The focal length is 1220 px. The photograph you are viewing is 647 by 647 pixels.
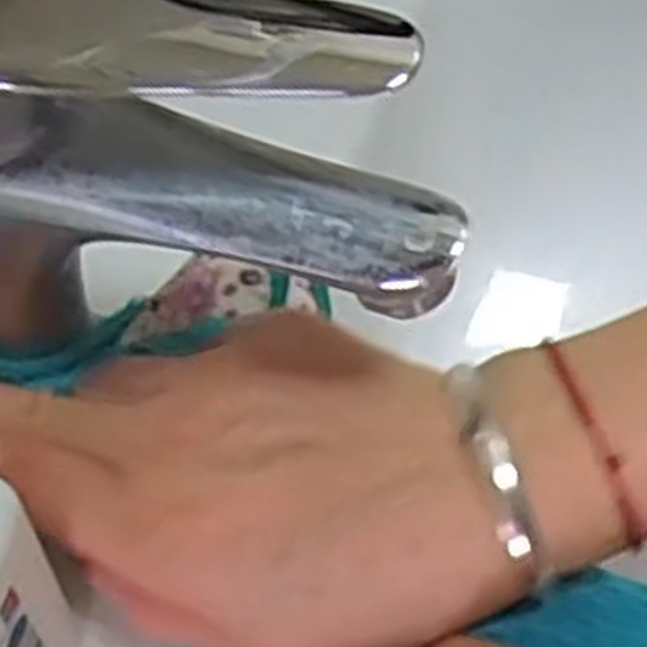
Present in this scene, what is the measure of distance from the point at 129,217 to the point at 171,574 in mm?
87

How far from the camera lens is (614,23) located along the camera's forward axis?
0.48 m

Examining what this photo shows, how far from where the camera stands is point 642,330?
0.29m

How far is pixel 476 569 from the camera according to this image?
0.28m

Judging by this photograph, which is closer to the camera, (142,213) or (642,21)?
(142,213)

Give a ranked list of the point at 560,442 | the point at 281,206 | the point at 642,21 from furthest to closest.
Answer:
the point at 642,21 > the point at 560,442 > the point at 281,206

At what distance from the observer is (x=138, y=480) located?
0.29m

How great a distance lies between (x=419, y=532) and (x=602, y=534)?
41 mm

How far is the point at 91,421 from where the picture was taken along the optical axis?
30.9 cm

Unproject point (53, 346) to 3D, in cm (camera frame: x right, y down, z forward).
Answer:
(-7.2, 0.6, 32.6)

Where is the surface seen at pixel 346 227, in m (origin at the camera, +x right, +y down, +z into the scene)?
(0.005, -0.020, 0.252)

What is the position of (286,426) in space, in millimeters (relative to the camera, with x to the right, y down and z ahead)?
(-9, 24, 290)

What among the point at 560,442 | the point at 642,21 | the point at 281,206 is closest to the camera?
the point at 281,206

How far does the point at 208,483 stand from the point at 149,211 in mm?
67

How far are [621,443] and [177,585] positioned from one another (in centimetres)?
10.7

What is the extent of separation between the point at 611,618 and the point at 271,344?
0.344ft

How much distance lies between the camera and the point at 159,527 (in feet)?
0.94

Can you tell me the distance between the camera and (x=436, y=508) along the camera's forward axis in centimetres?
27.9

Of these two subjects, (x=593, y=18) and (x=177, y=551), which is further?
(x=593, y=18)

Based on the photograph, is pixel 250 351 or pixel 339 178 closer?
pixel 339 178

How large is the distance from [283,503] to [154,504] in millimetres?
30

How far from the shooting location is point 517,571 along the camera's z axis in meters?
0.28

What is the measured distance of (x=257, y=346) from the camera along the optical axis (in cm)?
30.4
